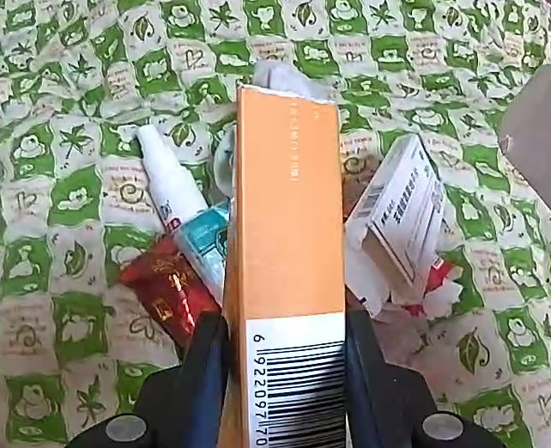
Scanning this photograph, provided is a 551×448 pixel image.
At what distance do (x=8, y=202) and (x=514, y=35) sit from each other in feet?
2.03

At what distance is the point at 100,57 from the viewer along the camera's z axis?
0.47 metres

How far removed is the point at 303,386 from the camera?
105mm

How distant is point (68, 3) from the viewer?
1.666 feet

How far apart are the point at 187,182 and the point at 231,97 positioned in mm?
136

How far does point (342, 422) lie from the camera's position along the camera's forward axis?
107 millimetres

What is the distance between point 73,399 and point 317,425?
0.21 metres

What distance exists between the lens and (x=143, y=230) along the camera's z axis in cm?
32.9

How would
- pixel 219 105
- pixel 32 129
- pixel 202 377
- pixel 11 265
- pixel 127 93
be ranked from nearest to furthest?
pixel 202 377, pixel 11 265, pixel 32 129, pixel 219 105, pixel 127 93

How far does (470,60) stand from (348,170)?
0.24 m

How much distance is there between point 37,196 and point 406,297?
244 mm

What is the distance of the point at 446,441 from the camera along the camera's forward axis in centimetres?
7.5

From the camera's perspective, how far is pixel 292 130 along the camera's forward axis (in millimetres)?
107

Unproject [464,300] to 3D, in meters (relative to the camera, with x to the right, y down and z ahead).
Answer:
(0.116, 0.048, 0.310)

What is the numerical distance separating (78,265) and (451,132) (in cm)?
28.9

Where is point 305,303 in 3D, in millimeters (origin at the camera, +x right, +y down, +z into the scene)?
(6, 16, 105)

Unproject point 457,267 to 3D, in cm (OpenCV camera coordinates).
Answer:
(11.6, 2.9, 32.2)

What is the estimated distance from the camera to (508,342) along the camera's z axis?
294 millimetres

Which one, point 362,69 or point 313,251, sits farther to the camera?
point 362,69

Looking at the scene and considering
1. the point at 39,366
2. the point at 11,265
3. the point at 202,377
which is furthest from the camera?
the point at 11,265

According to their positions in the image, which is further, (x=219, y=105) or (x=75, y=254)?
(x=219, y=105)

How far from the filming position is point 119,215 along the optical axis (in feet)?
1.08

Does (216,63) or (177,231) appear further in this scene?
(216,63)
